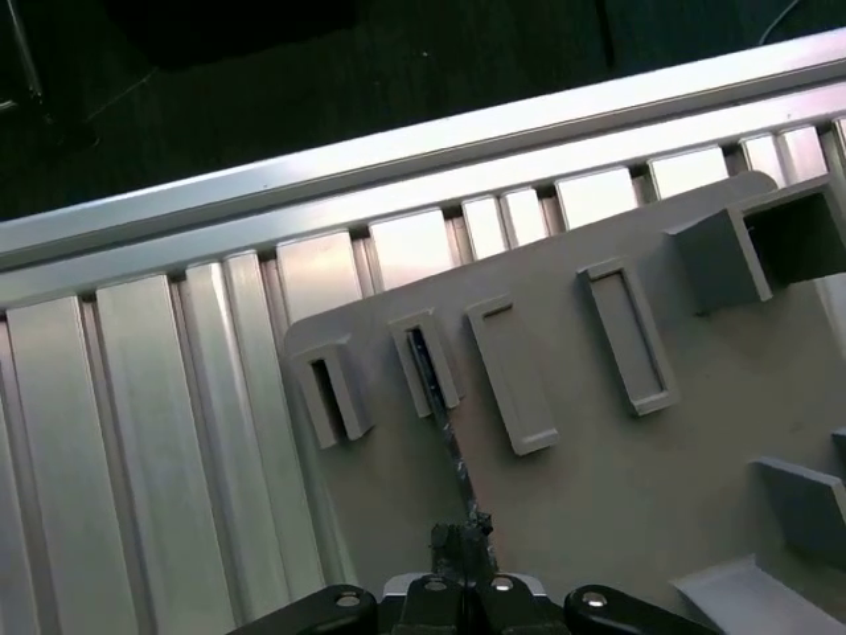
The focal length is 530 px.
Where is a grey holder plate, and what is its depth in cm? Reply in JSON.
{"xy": [629, 356], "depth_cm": 19.4}
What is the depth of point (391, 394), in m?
0.21
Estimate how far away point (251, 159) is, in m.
1.08
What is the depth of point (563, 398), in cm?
20.3
